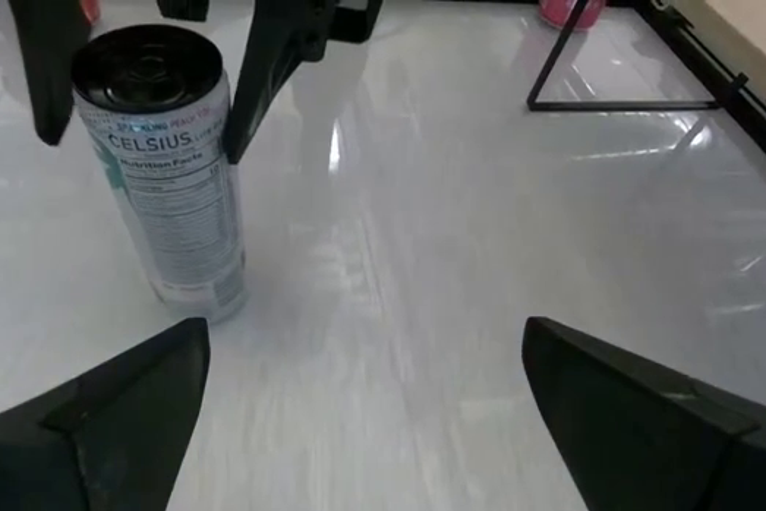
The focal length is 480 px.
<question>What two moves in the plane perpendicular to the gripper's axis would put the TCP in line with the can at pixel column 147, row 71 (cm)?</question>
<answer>7.7 cm left; 6.0 cm up.</answer>
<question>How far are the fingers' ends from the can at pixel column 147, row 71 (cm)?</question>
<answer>Roughly 13.2 cm.</answer>
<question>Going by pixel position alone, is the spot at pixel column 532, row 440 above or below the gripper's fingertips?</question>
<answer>Below.</answer>
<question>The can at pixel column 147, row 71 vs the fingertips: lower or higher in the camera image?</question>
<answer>Higher.</answer>
